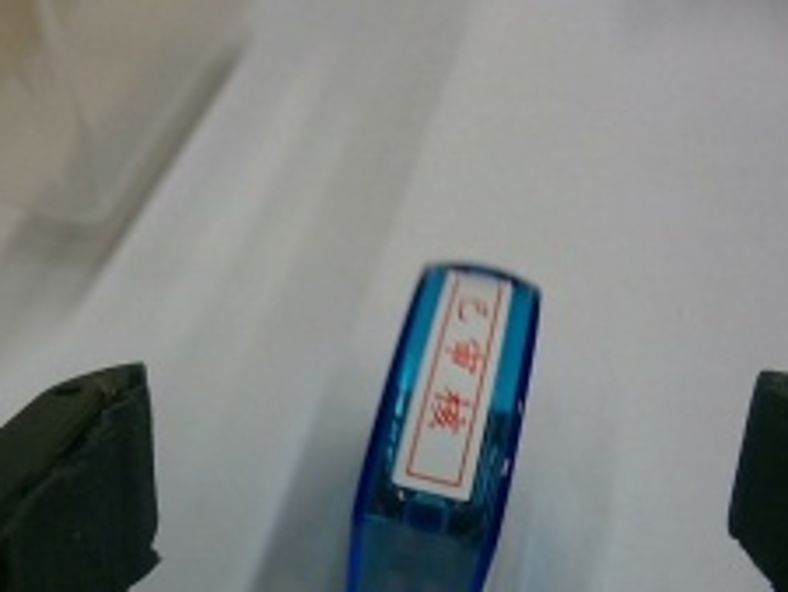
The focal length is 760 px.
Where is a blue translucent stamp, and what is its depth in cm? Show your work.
Pixel: (443, 439)
Endpoints: (369, 444), (508, 479)
Span in pixels = sqrt((508 - 369)**2 + (479 - 444)**2) = 143 px
True span ~ 1.9 cm
Distance = focal length * true span / span in pixels = 760 * 1.9 / 143 = 10.1 cm
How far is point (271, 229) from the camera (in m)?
0.201
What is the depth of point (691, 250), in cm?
20.2
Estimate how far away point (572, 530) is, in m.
0.156
